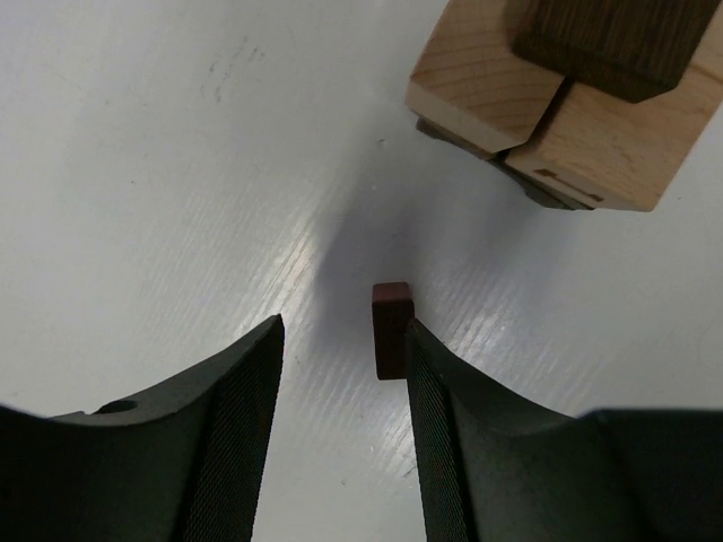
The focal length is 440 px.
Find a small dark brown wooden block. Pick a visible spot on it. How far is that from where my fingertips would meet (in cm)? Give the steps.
Where the fingertips would meet: pixel (342, 326), depth ~ 14.9 cm
Small dark brown wooden block: pixel (392, 305), depth ~ 15.2 cm
Forward = object depth - fingertip depth = 15.2 - 14.9 = 0.3 cm
Right of the fingertips ~ 1.7 cm
Down from the fingertips ~ -0.7 cm
Straight-line distance = sqrt(forward**2 + right**2 + down**2) = sqrt(0.3**2 + 1.7**2 + (-0.7)**2) = 1.9 cm
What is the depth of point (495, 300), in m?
0.178
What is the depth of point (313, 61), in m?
0.166
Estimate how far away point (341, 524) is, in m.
0.203
